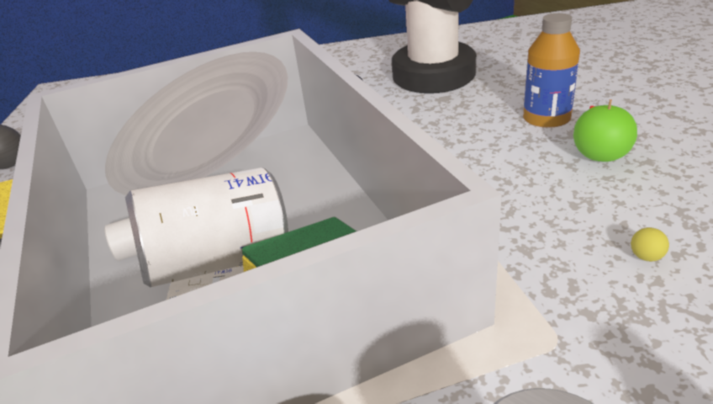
how far away is the point at <245, 98> from the camera in this shot
I need it in cm. Just the number.
Answer: 52.6
The bottle at <551, 73> is how far from the camera in cm? Just the number.
Answer: 60.1
Can you tell me whether the plate at <197, 122> or the point at <526, 334> is closer to the camera?
Answer: point at <526, 334>
Identify the one closer to the camera: the point at <312, 310> or the ball at <650, 244>.
Answer: point at <312, 310>
